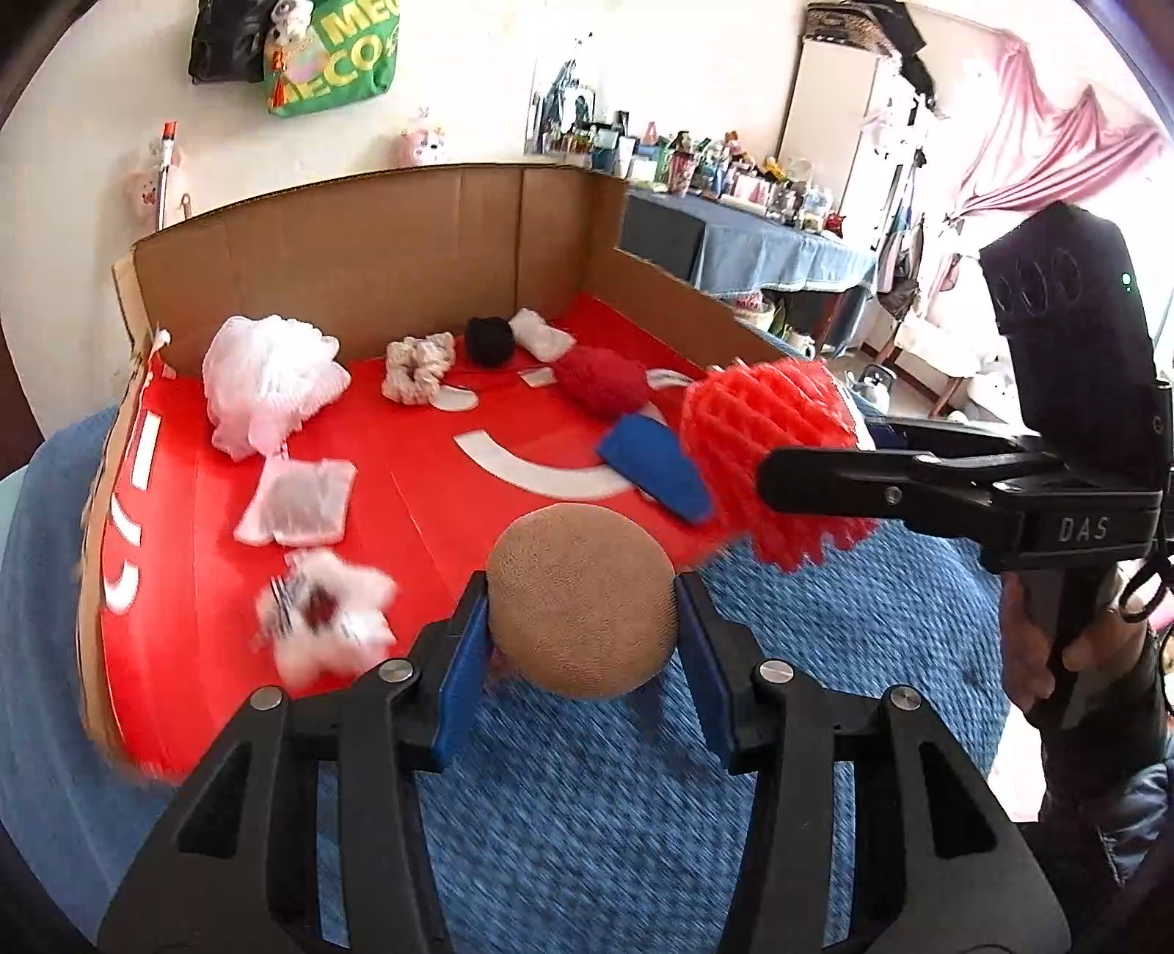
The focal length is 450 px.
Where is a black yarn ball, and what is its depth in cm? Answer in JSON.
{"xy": [491, 346], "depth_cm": 30.8}
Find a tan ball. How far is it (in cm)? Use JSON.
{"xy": [580, 588], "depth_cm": 10.8}
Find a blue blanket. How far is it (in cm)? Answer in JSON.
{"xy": [601, 839], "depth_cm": 11.9}
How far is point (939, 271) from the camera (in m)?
1.810
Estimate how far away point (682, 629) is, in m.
0.104
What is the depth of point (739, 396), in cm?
13.9
